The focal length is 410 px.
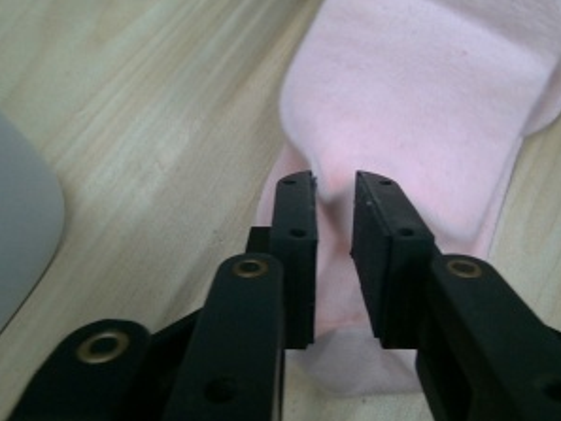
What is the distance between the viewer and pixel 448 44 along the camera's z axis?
13.6 centimetres

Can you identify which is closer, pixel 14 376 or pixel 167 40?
pixel 14 376

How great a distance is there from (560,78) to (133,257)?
0.589 ft

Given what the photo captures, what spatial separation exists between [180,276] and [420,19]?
0.117 m

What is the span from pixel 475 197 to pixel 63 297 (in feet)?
0.436

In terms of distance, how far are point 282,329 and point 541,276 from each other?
0.388 feet

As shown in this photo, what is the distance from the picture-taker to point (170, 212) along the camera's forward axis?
0.139 metres

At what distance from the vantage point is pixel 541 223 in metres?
0.144

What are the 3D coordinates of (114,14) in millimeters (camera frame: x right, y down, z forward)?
(-65, -77, 163)

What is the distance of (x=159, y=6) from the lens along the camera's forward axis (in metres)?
0.165

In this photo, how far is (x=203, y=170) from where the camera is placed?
0.145m

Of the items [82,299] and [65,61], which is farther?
[65,61]

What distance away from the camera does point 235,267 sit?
7.1 cm

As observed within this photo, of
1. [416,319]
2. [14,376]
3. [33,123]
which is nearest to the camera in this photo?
[416,319]

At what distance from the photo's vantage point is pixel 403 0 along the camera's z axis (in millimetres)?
136

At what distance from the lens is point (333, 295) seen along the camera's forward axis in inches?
4.39

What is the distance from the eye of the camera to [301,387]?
0.122 meters

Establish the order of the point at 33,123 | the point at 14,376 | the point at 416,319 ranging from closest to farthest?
1. the point at 416,319
2. the point at 14,376
3. the point at 33,123

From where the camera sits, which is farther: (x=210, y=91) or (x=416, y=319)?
(x=210, y=91)

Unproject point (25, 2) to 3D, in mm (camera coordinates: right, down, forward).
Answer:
(-98, -80, 162)

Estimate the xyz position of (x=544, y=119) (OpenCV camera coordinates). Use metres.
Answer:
(0.105, -0.036, 0.156)

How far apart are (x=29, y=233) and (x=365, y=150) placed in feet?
0.324
